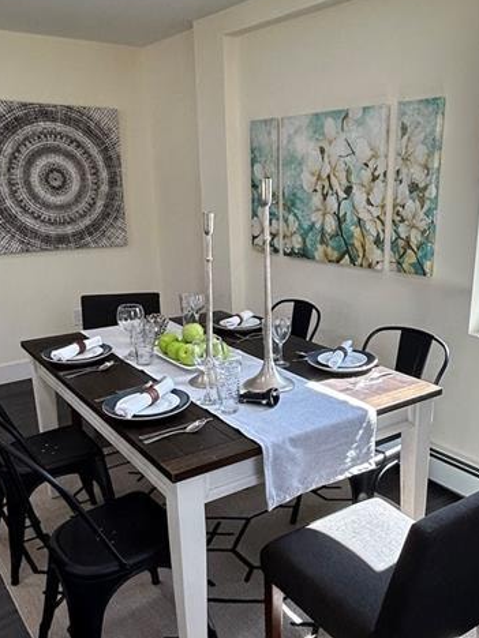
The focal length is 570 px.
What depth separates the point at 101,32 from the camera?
4.28 meters

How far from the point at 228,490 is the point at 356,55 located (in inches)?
95.8

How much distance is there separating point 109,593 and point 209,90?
3309 mm

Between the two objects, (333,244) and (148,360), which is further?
(333,244)

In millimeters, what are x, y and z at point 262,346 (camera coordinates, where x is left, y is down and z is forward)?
(-109, 129, 2574)

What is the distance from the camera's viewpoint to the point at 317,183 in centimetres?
339

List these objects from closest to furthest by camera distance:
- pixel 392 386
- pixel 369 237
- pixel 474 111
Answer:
pixel 392 386, pixel 474 111, pixel 369 237

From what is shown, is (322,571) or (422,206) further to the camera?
(422,206)

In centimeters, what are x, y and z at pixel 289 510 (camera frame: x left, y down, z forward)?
(-24, 91, 266)

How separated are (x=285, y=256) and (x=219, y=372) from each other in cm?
196

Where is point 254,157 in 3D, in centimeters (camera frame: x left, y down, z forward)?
(-11, -106, 388)

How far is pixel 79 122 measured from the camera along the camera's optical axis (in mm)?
4656

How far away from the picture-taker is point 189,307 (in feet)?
8.74

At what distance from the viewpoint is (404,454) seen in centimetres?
211

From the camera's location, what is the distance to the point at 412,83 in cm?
277

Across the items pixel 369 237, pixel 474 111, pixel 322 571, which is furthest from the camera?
pixel 369 237

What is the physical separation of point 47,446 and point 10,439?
0.58 ft

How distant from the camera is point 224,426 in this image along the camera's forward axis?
5.76ft

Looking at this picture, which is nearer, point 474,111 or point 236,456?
point 236,456

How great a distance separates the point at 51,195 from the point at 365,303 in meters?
2.70

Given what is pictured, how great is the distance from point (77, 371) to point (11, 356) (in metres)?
2.63

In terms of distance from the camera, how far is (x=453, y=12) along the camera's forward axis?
2.55 meters

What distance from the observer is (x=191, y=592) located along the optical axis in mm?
1593
